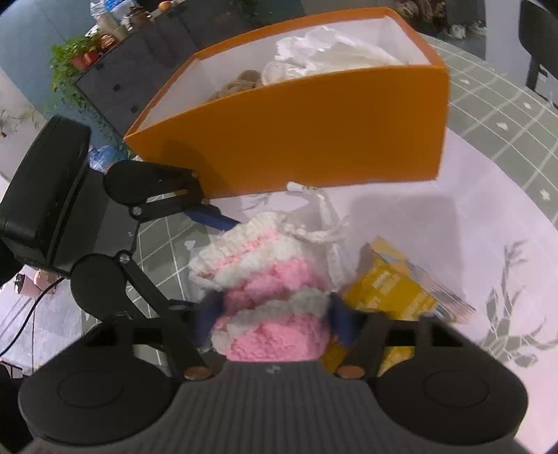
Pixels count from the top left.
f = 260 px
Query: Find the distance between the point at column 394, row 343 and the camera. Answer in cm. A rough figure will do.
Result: 8 cm
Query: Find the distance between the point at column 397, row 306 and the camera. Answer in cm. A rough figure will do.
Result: 14 cm
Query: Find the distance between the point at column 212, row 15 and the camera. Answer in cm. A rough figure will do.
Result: 111 cm
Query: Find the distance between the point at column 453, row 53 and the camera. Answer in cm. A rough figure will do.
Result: 30 cm
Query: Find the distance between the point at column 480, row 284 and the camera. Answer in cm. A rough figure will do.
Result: 15 cm
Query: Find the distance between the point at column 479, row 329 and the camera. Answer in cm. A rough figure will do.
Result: 14 cm
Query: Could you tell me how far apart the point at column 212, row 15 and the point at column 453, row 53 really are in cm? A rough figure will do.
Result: 144 cm
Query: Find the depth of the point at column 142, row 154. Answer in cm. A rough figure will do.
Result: 23 cm
